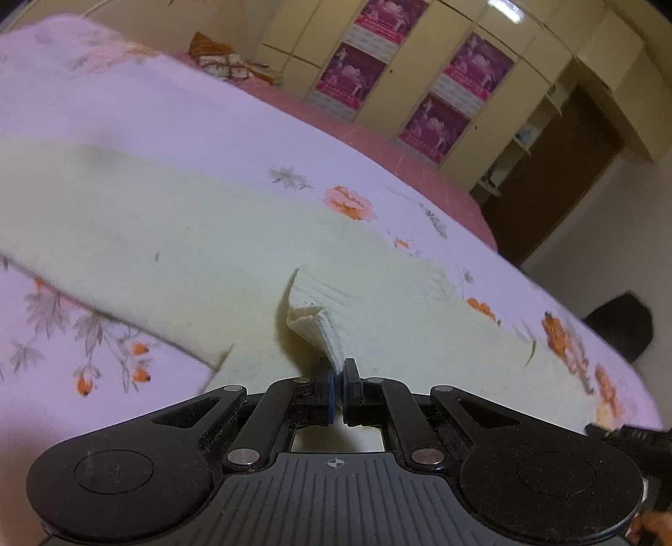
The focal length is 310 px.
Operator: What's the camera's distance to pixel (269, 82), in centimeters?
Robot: Close to 192.4 centimeters.
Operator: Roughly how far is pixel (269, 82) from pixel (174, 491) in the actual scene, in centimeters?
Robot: Approximately 250.8 centimeters.
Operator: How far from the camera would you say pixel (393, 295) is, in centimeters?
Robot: That's 19.8 centimeters.
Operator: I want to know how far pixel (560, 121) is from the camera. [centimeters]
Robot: 204.2 centimeters, roughly.
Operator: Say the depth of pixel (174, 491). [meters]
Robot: Close to 0.044 meters.
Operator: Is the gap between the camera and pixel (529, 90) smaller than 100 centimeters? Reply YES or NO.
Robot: NO.
